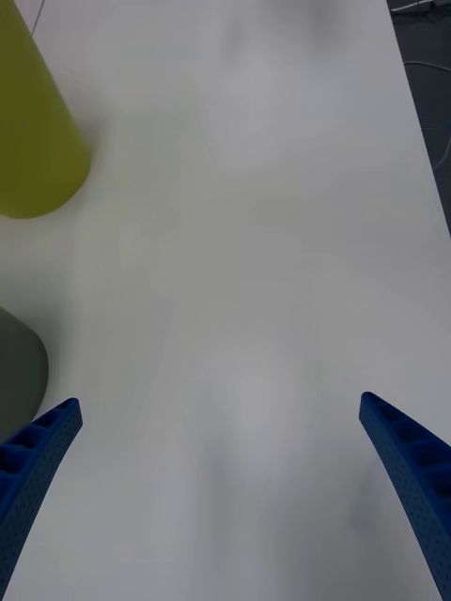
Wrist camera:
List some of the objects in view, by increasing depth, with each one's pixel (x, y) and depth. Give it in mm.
- gray cup: [23, 362]; 351 mm
- yellow-green cup: [44, 156]; 425 mm

